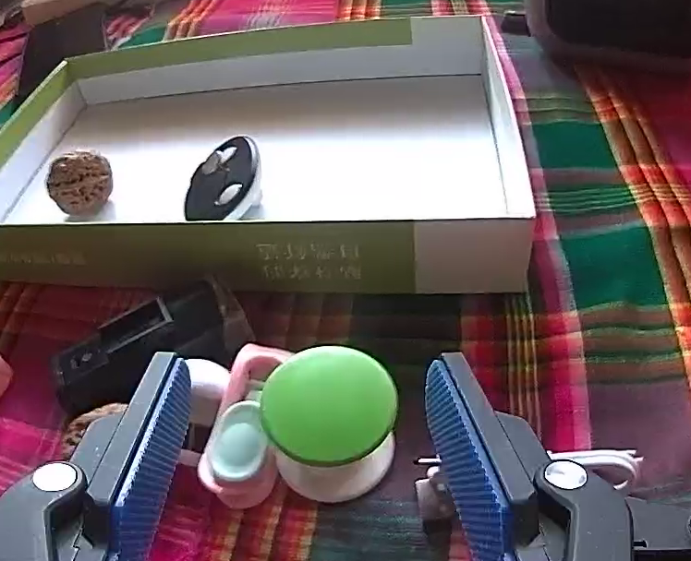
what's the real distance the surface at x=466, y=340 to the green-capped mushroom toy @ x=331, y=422 I'd say 6.4 cm.
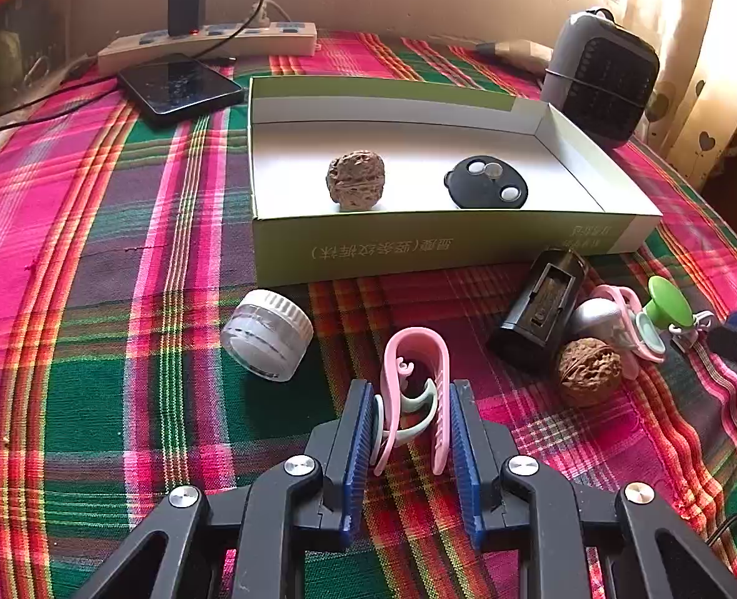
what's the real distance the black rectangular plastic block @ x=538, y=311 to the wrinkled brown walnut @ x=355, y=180 I'd say 9.8 cm.
